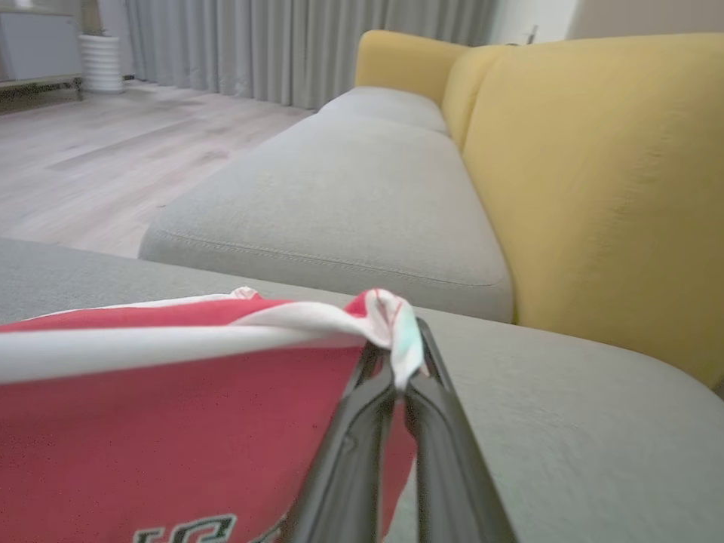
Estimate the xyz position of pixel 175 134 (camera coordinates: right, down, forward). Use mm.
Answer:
(-1029, -754, 2209)

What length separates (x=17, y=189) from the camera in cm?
138.6

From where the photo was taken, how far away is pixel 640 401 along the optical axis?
0.294 m

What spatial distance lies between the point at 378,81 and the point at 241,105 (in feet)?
4.102

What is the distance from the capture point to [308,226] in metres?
0.558

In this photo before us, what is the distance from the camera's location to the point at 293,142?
2.998ft

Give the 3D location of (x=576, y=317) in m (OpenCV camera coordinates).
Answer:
(0.283, 0.060, 0.464)

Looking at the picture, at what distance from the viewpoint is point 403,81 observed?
2.522m

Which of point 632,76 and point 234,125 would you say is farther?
point 234,125

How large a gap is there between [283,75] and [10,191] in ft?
8.338

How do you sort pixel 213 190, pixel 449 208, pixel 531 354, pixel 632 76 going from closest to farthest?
pixel 531 354 → pixel 632 76 → pixel 213 190 → pixel 449 208

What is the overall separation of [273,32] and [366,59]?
1197 millimetres

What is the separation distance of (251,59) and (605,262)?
12.040 ft

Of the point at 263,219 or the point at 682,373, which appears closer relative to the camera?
the point at 682,373

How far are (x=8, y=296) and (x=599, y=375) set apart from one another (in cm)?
50.6

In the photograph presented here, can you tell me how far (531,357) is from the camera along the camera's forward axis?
32.7 centimetres

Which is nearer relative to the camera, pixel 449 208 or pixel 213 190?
pixel 213 190

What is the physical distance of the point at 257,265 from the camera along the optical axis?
52.8 centimetres

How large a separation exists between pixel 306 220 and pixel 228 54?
347.9 centimetres

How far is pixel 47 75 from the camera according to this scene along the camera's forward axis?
2.331m

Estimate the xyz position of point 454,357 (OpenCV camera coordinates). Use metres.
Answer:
(0.079, 0.074, 0.308)

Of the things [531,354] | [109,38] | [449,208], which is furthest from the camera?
[109,38]

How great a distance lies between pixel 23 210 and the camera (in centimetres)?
126.4
